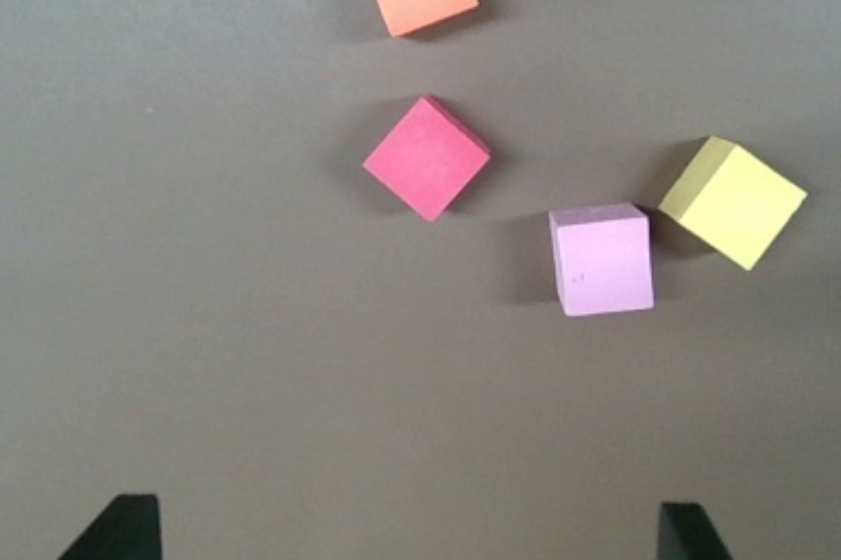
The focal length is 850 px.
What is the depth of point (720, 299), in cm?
63.2
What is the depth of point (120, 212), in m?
0.621
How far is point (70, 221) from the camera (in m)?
0.622
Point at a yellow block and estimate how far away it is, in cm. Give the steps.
Position in the image: (730, 197)
Edges: (686, 169), (779, 234)
Apparent span = √((779 - 686)² + (234 - 169)²) = 113 px
Actual span ≈ 7.6 cm
Distance from the camera = focal length × actual span / apparent span = 850 × 7.6 / 113 = 57.2 cm
